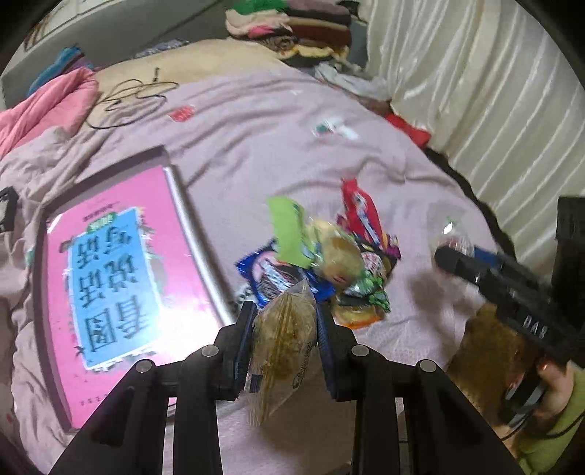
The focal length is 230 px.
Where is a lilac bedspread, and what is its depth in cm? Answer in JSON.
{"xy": [255, 128], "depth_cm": 34.3}
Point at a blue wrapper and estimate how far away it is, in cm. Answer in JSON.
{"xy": [263, 272], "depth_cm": 19.6}
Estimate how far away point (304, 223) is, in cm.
20.2
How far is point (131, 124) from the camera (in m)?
0.332
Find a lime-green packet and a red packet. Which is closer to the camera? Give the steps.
Lime-green packet: pixel (288, 227), depth ≈ 18.5 cm
Red packet: pixel (360, 208), depth ≈ 20.7 cm
Depths: 18.5 < 20.7
Closer: lime-green packet
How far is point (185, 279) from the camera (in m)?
0.202
